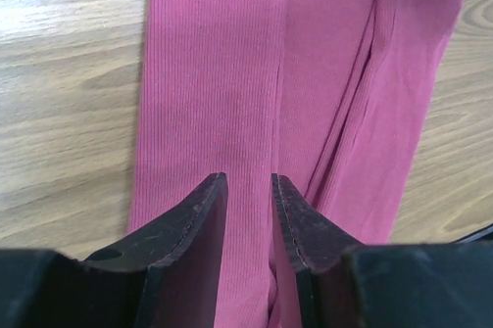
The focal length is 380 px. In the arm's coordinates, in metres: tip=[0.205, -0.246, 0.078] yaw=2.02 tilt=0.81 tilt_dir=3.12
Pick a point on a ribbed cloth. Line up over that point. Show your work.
Ribbed cloth: pixel (303, 14)
Spot straight below the gripper: (202, 151)
Gap right in the image: about 0.060 m
Gap up in the image: about 0.073 m
Image right, in the arm's axes = (cos(yaw), sin(yaw)) = (cos(2.02), sin(2.02)) = (-0.434, 0.901)
Image up, in the arm's axes = (-sin(yaw), cos(yaw)) = (-0.901, -0.434)
Move = gap right * image right + gap up * image up = 0.060 * (-0.434, 0.901) + 0.073 * (-0.901, -0.434) = (-0.092, 0.022) m
Target = tip + move = (0.205, -0.246) + (-0.092, 0.022) = (0.113, -0.224) m
Distance to move = sqrt((-0.092)^2 + 0.022^2) = 0.095 m
Lined up already (within 0.02 m)? 0.095 >= 0.02, so no
